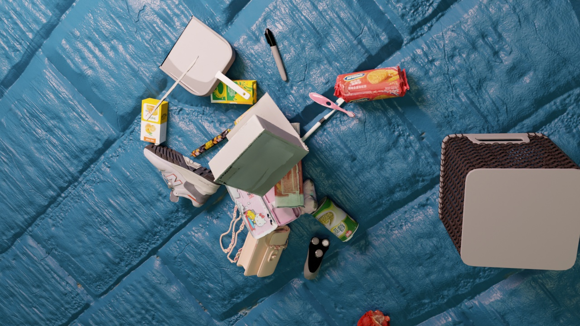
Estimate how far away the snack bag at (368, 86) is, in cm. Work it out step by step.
Edge pixels: (334, 90), (407, 80)
Real span ≈ 17.9 cm
Span in the image = √((407 − 334)² + (90 − 80)²) = 74 px
Focal length ≈ 420 px
Distance = focal length × real span / span in the image = 420 × 17.9 / 74 = 101.6 cm
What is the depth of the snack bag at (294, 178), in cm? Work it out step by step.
Edge pixels: (291, 123), (294, 207)
Real span ≈ 22.3 cm
Span in the image = √((294 − 291)² + (207 − 123)²) = 84 px
Distance = focal length × real span / span in the image = 420 × 22.3 / 84 = 111.5 cm
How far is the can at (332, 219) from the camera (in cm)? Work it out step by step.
Edge pixels: (318, 204), (353, 233)
Real span ≈ 12.7 cm
Span in the image = √((353 − 318)² + (233 − 204)²) = 45 px
Distance = focal length × real span / span in the image = 420 × 12.7 / 45 = 118.5 cm
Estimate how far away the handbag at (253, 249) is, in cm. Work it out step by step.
Edge pixels: (220, 234), (279, 257)
Real span ≈ 18.7 cm
Span in the image = √((279 − 220)² + (257 − 234)²) = 63 px
Distance = focal length × real span / span in the image = 420 × 18.7 / 63 = 124.7 cm
